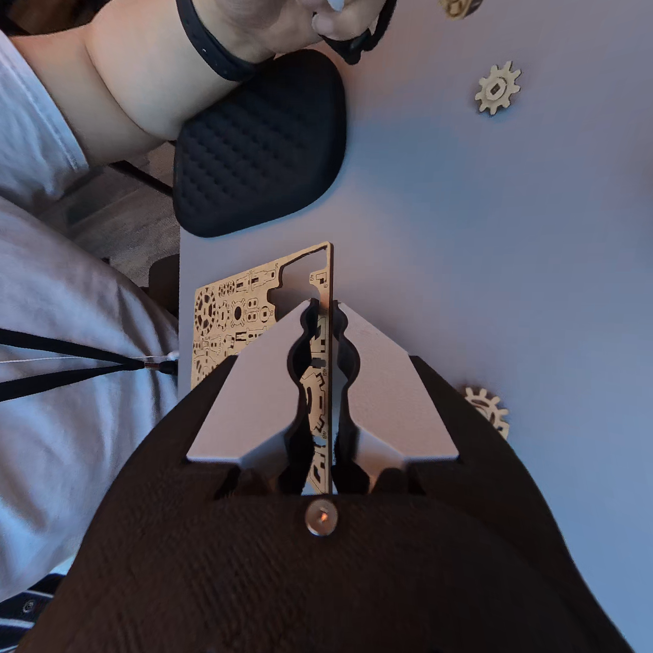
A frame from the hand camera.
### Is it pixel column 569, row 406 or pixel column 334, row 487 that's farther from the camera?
I think pixel column 334, row 487.

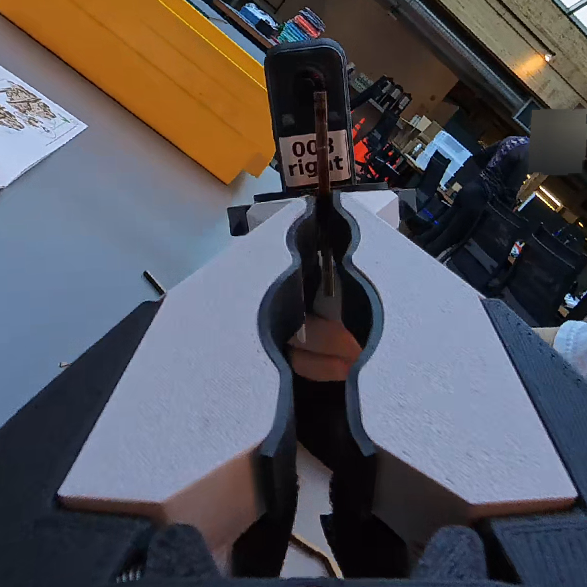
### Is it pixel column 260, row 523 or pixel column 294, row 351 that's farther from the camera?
I think pixel column 294, row 351.

